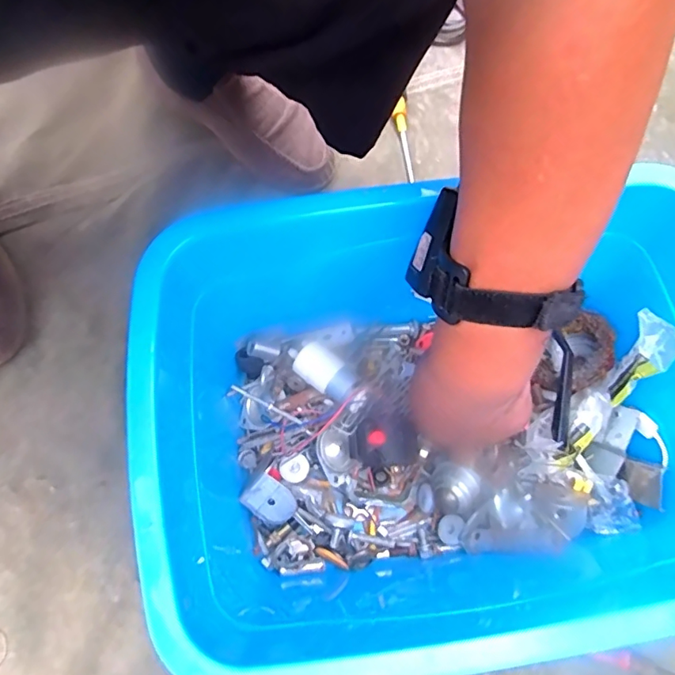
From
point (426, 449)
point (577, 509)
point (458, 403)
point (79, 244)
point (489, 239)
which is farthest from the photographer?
point (79, 244)

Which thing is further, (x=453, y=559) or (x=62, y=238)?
(x=62, y=238)

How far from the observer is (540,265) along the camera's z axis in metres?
0.249

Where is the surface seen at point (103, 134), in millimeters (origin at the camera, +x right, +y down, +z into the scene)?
(-267, -231, 586)

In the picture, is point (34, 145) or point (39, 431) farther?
point (34, 145)

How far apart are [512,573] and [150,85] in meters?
0.625

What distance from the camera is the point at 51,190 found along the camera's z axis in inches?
22.48

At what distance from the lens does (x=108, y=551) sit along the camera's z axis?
459 mm

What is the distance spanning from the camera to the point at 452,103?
61.2 cm

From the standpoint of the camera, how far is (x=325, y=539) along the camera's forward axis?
44.7 centimetres

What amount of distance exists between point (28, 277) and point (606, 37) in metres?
0.551

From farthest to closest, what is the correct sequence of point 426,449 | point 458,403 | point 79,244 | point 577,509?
point 79,244 → point 426,449 → point 577,509 → point 458,403

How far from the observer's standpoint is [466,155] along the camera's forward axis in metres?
0.248

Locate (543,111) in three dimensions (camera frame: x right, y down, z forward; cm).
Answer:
(8.3, -9.1, 20.4)

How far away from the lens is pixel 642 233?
37.8 centimetres

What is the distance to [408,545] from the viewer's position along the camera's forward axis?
17.64 inches

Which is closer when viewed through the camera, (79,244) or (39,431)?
(39,431)

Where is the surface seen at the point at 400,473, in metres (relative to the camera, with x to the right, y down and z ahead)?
(0.060, 0.129, 0.468)

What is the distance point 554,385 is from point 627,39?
0.944 ft

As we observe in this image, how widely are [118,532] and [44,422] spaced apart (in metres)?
0.129

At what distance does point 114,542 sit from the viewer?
1.520ft

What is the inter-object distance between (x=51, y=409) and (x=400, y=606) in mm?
379

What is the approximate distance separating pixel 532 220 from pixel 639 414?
0.875 ft
